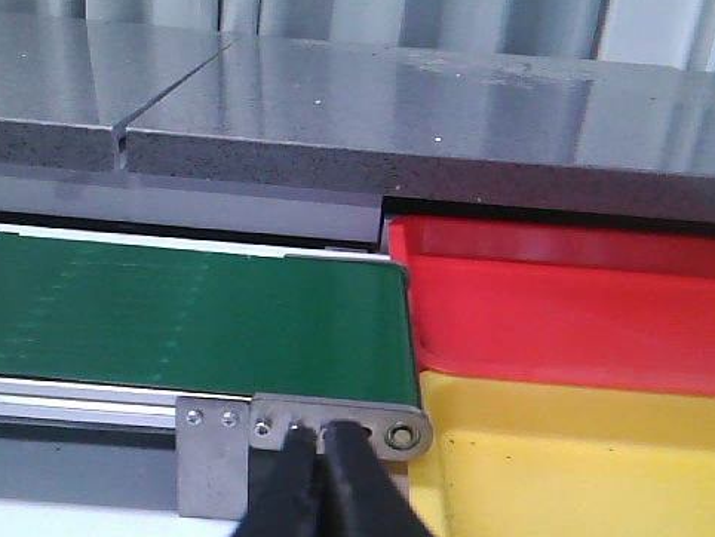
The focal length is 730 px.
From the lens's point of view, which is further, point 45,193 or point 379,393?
point 45,193

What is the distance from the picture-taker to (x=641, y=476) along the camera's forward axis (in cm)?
39.7

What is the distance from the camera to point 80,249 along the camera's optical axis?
1.446 feet

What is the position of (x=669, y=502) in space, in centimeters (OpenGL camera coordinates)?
(15.8, -11.9, -38.1)

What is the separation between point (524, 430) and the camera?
0.418m

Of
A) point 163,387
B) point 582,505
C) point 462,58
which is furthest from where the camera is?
point 462,58

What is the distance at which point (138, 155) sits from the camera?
0.605m

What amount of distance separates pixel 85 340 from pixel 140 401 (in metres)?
0.050

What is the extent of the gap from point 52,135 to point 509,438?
43.5 centimetres

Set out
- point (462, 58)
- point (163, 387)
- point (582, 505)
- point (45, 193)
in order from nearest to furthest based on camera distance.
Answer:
point (163, 387)
point (582, 505)
point (45, 193)
point (462, 58)

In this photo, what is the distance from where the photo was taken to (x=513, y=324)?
539 millimetres

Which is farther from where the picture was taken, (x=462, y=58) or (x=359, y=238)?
(x=462, y=58)

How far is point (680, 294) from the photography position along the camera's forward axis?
0.607m

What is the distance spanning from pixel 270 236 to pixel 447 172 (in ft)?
0.546

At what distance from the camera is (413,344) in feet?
1.241

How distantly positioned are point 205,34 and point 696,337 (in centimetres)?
83.6

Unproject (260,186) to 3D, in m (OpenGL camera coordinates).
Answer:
(-0.083, 0.071, -0.623)

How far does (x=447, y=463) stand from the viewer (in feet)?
1.279

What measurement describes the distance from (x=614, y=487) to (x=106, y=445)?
268mm

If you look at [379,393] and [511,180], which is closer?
[379,393]

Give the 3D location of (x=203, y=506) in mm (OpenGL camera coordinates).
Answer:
(-73, -112, -341)

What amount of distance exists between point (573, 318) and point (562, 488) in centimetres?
19.7

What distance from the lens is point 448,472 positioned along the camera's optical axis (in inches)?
15.11
